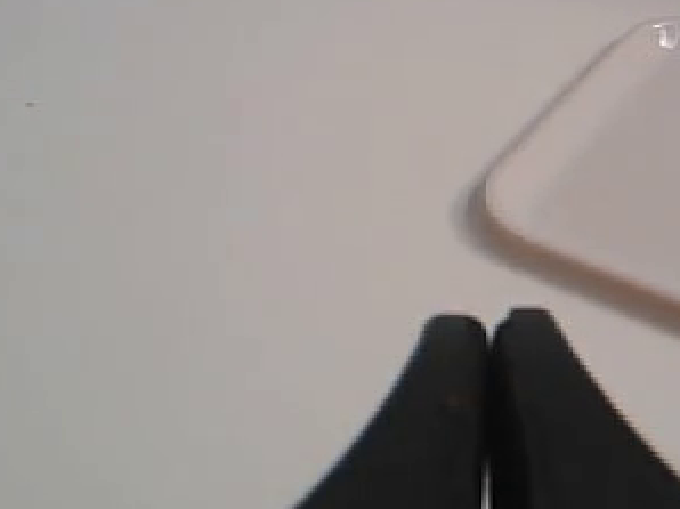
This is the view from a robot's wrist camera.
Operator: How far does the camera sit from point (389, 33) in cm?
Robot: ~51.7 cm
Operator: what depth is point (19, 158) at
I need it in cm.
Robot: ~45.3 cm
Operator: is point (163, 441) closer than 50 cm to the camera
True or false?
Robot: True
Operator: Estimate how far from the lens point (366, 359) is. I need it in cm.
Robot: ~36.1 cm
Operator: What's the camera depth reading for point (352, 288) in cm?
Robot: ~38.5 cm
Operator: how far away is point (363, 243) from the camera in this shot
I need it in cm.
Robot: ~40.4 cm
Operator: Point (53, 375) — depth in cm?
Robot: ~36.5 cm
